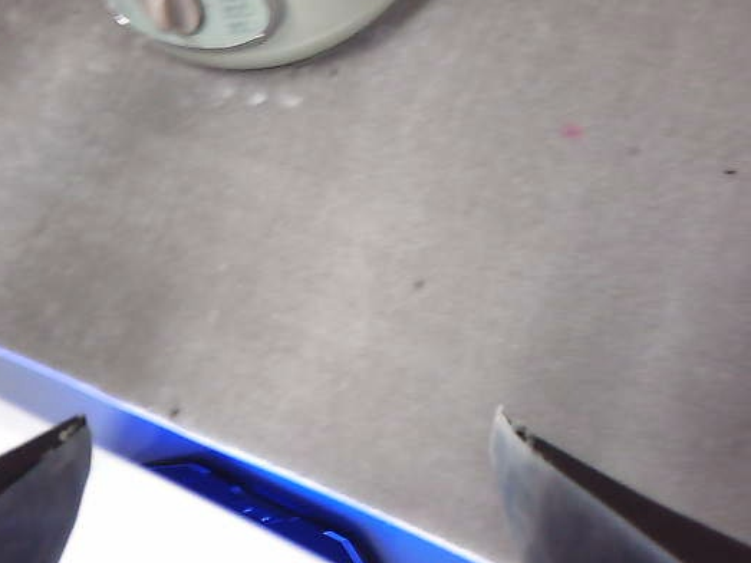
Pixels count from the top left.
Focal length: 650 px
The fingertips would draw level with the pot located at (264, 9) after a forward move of 0.29 meters.
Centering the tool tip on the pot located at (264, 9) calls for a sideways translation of 0.02 meters to the left.
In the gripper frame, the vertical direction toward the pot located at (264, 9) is up.
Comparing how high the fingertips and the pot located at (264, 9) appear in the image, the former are lower.
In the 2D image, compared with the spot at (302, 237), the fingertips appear lower.
